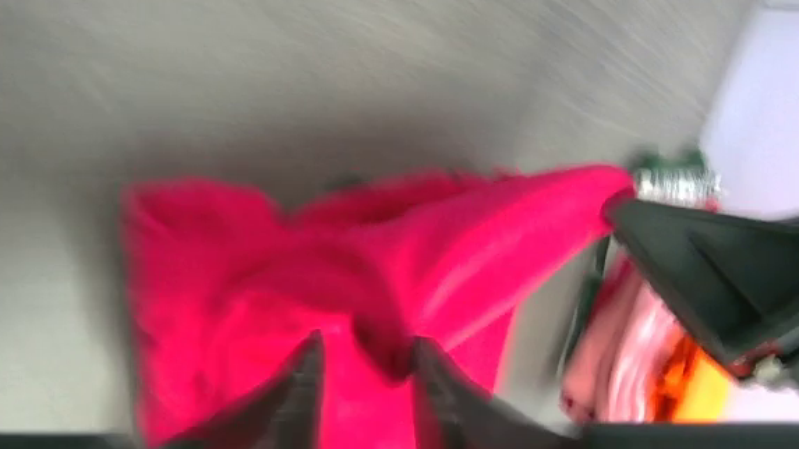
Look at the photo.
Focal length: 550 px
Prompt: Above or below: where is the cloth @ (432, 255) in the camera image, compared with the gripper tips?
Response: above

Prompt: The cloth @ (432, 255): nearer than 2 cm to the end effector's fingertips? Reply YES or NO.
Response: NO

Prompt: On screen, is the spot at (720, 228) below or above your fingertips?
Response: above

